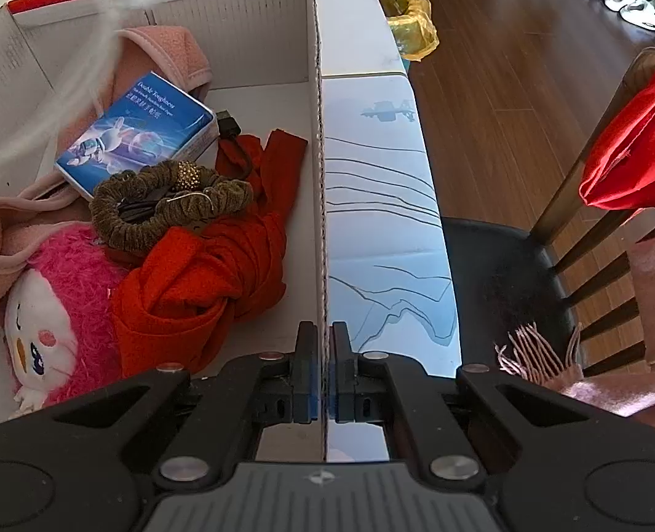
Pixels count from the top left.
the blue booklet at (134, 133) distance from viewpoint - 20.4 cm
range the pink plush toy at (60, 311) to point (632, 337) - 103.4 cm
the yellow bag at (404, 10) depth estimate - 108.6 cm
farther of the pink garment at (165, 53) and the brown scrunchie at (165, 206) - the pink garment
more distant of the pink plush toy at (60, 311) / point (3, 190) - point (3, 190)
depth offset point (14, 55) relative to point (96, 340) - 7.2 cm
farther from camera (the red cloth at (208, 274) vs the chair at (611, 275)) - the chair
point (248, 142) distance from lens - 25.6 cm
